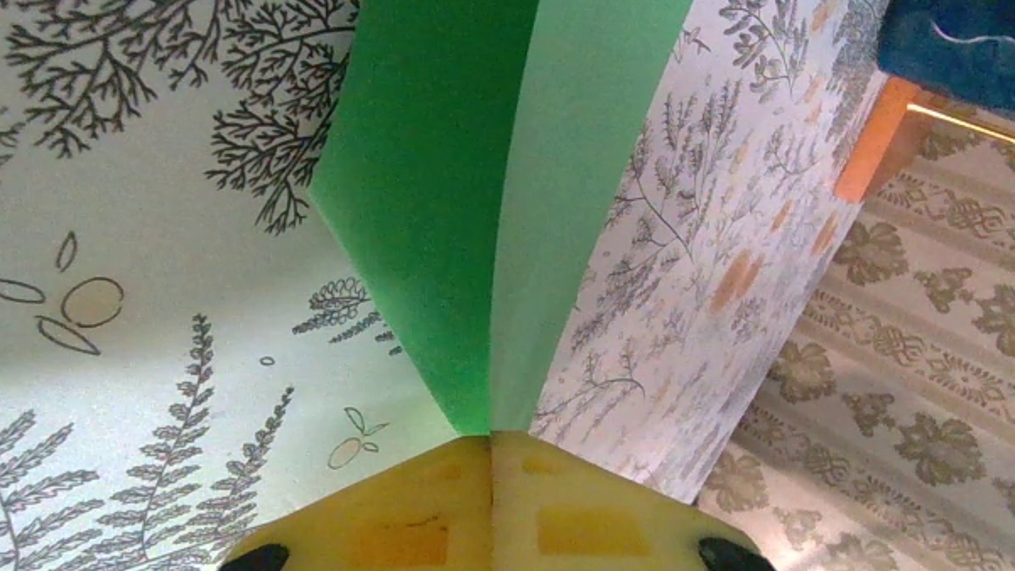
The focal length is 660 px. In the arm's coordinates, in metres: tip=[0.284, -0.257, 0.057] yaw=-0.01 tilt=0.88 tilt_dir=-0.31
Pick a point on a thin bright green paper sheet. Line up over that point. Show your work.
Thin bright green paper sheet: pixel (521, 19)
Where the gripper would land: (312, 327)
Offset right in the image ≈ 0.020 m
Offset up in the image ≈ 0.056 m
Image right, in the arm's axes = (cos(yaw), sin(yaw)) = (cos(-0.01), sin(-0.01)) = (1.000, -0.010)
Image up, in the arm's axes = (-sin(yaw), cos(yaw)) = (0.010, 1.000)
Move = offset right × image right + offset up × image up = 0.020 × (1.000, -0.010) + 0.056 × (0.010, 1.000) = (0.021, 0.056) m
Target = tip + move = (0.284, -0.257) + (0.021, 0.056) = (0.305, -0.201) m
Length of the move = √(0.021² + 0.056²) = 0.060 m
Lined up before the move (within 0.02 m)? 0.060 ≥ 0.02, so no
